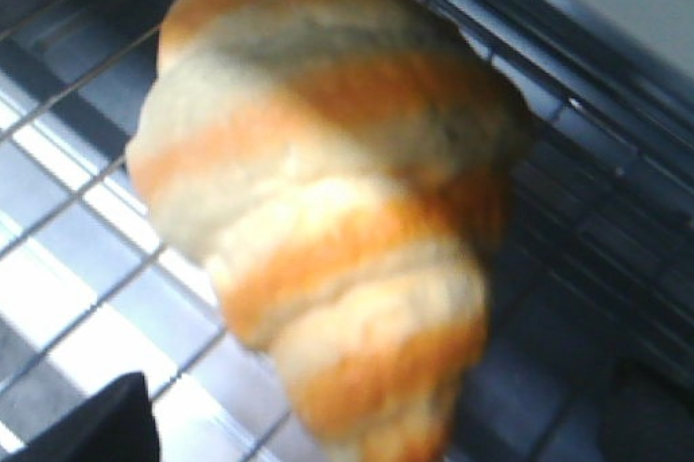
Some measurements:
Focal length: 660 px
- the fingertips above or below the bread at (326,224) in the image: below
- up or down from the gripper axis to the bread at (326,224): up
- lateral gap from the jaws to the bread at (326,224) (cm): 1.1 to the left
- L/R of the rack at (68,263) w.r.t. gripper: left
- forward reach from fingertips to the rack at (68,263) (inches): 2.9
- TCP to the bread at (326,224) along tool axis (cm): 2.2
